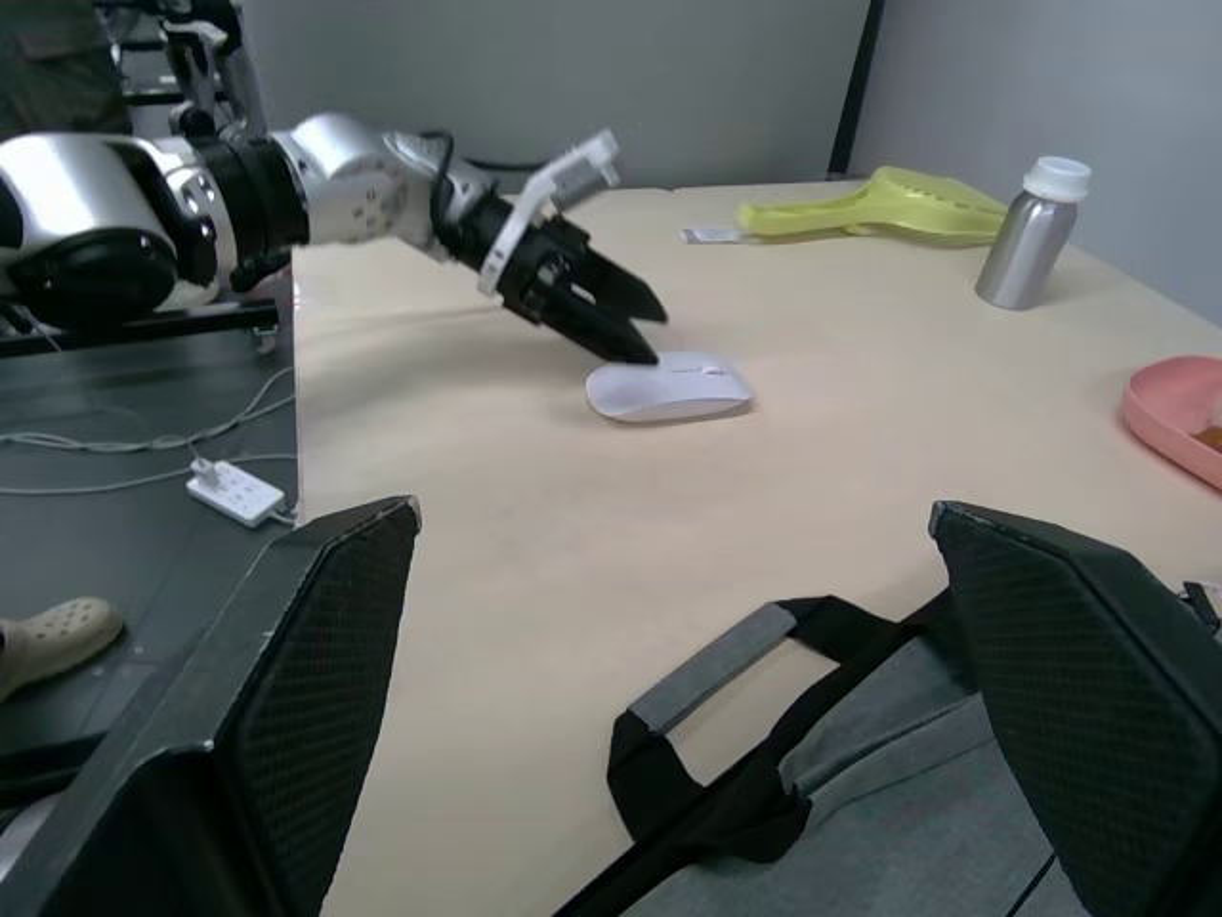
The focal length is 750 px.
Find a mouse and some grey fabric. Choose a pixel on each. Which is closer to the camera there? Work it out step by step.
Mouse: at (690, 386), depth ≈ 47.9 cm
Grey fabric: at (745, 644), depth ≈ 32.8 cm
Compare the depths: 32.8 < 47.9
Closer to the camera: grey fabric
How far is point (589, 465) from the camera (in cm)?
41.8
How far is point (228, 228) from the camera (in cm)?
36.9
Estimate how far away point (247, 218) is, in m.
0.38
